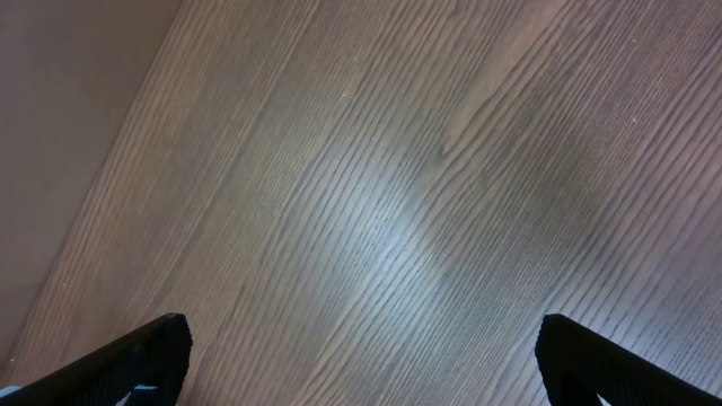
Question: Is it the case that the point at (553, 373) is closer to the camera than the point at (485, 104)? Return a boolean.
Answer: True

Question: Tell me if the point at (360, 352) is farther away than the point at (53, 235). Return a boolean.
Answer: False

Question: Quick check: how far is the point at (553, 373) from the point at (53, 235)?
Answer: 0.588 meters

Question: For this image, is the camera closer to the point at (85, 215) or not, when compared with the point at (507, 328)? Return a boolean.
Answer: False

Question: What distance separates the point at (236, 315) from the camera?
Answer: Approximately 0.435 meters.

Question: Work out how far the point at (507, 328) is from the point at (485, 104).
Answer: That's roughly 0.230 meters.

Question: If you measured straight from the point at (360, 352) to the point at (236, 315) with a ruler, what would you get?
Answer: They're about 0.154 meters apart.

